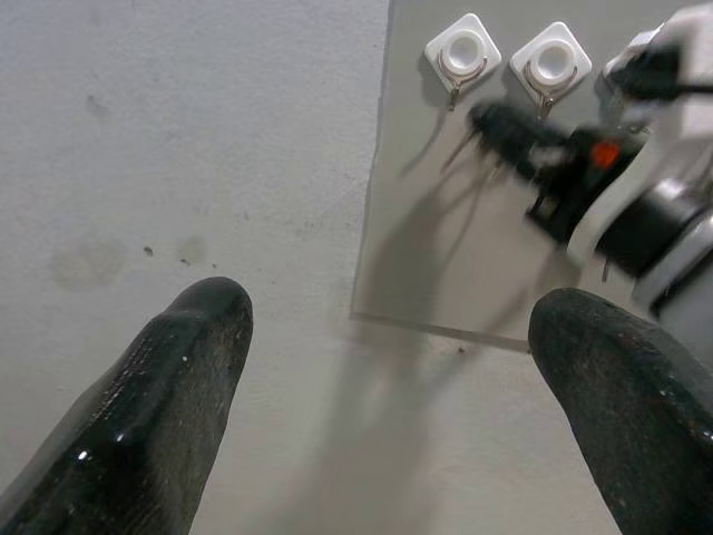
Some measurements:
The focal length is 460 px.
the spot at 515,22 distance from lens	305 mm
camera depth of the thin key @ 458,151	330 mm
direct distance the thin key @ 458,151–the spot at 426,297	114 mm
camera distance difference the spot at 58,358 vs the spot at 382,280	56 mm
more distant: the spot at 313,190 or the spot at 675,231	the spot at 313,190
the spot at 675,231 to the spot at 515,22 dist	190 mm
